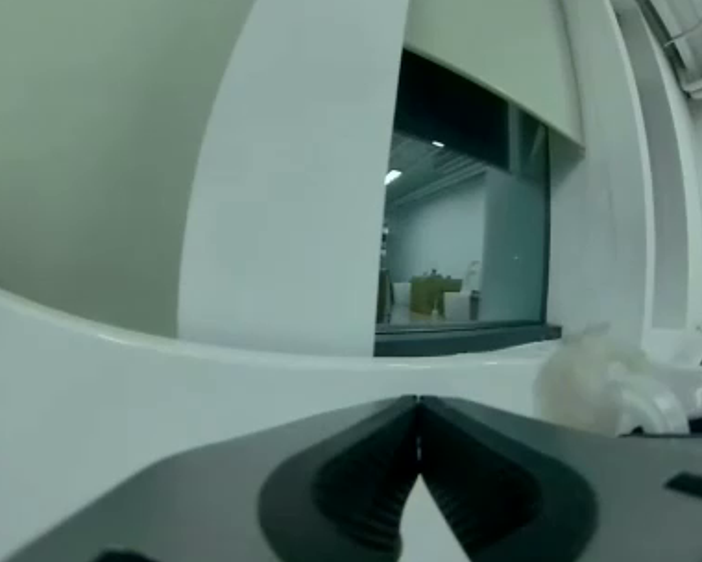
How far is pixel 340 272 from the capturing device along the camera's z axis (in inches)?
12.30

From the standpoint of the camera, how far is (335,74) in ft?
0.995

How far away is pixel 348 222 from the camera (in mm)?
312

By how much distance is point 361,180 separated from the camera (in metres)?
0.313

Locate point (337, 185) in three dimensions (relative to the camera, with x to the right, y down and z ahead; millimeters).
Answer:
(-18, -106, 308)

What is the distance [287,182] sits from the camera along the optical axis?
295 millimetres

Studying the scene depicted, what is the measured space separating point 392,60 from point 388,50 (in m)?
0.017

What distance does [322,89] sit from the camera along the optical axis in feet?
0.984

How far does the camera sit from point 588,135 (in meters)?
0.650

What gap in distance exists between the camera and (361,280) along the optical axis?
31.7 centimetres

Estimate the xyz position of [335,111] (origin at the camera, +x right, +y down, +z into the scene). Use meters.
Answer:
(-0.026, -0.199, 0.304)

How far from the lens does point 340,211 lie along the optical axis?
0.310m

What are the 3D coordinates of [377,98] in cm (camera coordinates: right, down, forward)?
(2.4, -23.1, 31.5)
